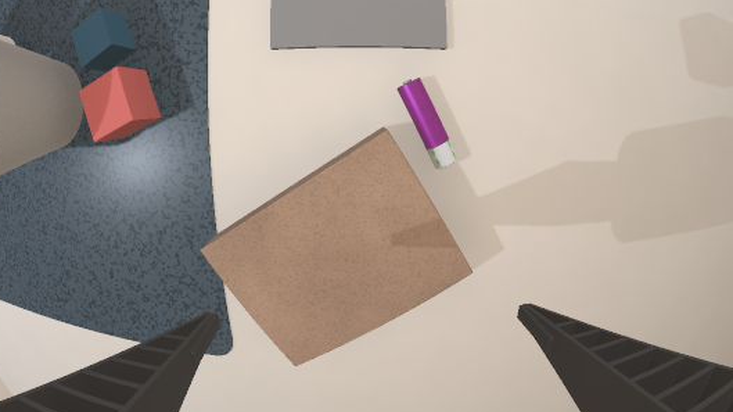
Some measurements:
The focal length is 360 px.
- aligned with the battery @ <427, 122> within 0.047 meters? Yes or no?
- No.
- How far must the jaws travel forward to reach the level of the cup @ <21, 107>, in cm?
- 3.3 centimeters forward.
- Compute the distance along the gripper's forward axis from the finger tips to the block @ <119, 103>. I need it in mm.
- Looks like 66 millimeters.
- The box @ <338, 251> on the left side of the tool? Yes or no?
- Yes.
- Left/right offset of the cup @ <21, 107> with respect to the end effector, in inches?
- Roughly 7.2 inches left.
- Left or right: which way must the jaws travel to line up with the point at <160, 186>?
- Pretty sure it's left.
